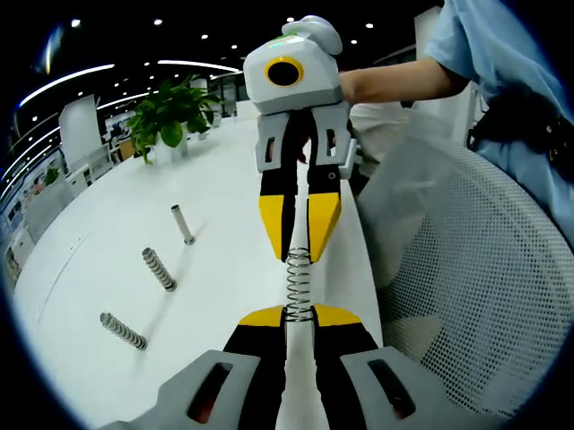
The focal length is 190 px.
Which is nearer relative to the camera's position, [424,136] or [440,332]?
[440,332]

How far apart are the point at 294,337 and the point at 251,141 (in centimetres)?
67.8

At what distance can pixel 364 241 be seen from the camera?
0.239m

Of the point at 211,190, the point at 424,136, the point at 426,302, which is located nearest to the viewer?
the point at 426,302

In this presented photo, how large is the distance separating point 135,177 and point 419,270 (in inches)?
30.79

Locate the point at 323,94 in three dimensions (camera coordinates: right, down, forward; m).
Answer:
(0.022, -0.099, 0.128)

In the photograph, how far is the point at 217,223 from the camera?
0.899 feet

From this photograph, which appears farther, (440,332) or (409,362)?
(440,332)

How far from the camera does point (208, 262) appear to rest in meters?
0.212

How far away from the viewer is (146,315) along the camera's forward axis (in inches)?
5.58

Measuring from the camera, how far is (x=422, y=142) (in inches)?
8.19

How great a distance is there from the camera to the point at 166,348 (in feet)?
0.390

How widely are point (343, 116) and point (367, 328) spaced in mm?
186

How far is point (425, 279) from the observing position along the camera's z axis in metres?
0.168

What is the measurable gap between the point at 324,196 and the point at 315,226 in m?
0.021

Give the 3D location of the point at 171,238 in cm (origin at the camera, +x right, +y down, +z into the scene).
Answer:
(-18.7, 3.1, 24.5)

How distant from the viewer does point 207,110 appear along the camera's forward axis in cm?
57.3

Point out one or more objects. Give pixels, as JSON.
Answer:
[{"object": "mesh chair", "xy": [465, 269]}]
